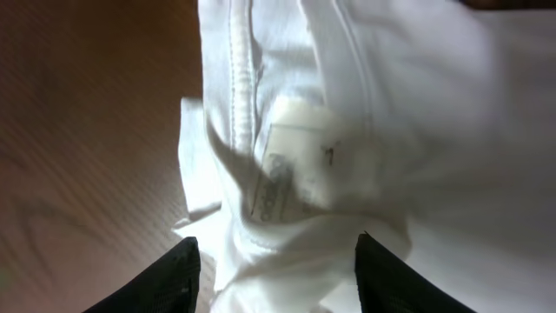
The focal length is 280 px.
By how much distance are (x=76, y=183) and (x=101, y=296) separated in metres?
0.092

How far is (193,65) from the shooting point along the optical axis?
0.179 metres

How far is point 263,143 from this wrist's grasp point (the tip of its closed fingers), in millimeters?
44

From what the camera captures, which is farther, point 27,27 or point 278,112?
point 27,27

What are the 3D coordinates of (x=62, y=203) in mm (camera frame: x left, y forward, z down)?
(166, 217, 38)

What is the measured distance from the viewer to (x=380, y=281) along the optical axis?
0.074 m

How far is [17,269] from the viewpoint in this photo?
23.6 cm

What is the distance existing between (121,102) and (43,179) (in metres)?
0.096

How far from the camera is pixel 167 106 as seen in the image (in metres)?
0.186

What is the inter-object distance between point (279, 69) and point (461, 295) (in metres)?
0.142

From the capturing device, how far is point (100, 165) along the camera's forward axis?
0.670 feet

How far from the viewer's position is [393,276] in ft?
0.219

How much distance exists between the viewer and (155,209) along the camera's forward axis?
7.86 inches

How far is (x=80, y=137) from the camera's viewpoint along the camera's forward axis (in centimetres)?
20.5

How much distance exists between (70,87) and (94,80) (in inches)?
0.82

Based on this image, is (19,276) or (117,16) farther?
(19,276)

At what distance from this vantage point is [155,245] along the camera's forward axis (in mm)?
204

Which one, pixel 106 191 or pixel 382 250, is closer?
pixel 382 250

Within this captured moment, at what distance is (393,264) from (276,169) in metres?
0.055

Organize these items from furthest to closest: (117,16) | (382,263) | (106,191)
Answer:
1. (106,191)
2. (117,16)
3. (382,263)

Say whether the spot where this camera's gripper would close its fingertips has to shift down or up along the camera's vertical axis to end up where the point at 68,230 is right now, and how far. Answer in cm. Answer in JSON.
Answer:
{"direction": "down", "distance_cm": 2.5}

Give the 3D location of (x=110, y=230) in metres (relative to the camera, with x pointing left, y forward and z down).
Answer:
(0.124, 0.211, 0.057)

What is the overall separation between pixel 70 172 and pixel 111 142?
45 millimetres

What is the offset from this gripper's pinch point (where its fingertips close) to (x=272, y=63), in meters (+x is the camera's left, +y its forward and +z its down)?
(0.001, 0.015, -0.071)

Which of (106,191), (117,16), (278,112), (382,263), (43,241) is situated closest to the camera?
(382,263)

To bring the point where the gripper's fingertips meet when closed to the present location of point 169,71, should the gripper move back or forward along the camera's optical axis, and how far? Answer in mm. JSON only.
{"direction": "forward", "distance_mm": 88}

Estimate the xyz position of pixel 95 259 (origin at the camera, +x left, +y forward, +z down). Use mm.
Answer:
(141, 218, 81)
